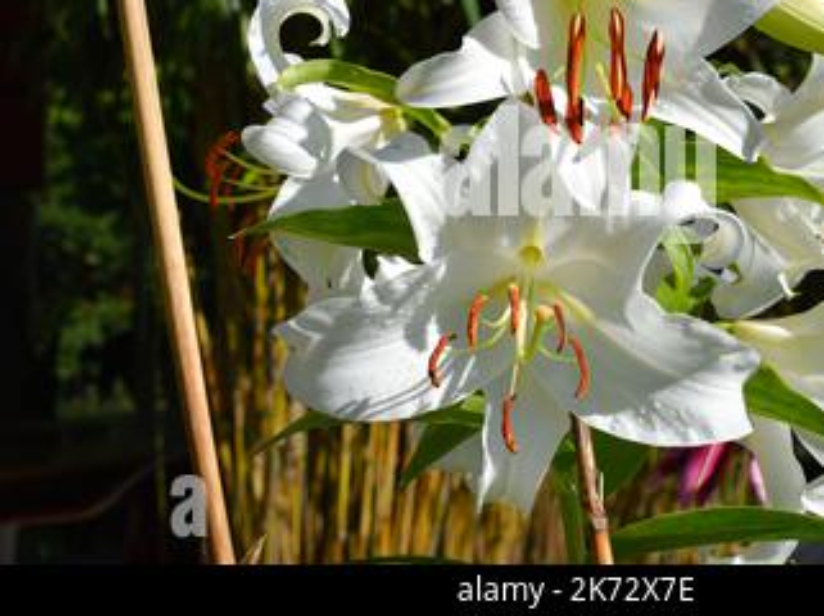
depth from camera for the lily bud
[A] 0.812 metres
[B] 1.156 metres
B
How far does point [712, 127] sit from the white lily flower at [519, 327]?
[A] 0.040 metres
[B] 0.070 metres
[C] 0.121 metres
C
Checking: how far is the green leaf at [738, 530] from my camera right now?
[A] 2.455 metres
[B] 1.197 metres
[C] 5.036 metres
B
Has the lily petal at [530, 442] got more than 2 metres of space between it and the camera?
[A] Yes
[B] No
B
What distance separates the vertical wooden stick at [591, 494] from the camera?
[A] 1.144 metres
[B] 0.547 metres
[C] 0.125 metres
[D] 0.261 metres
A
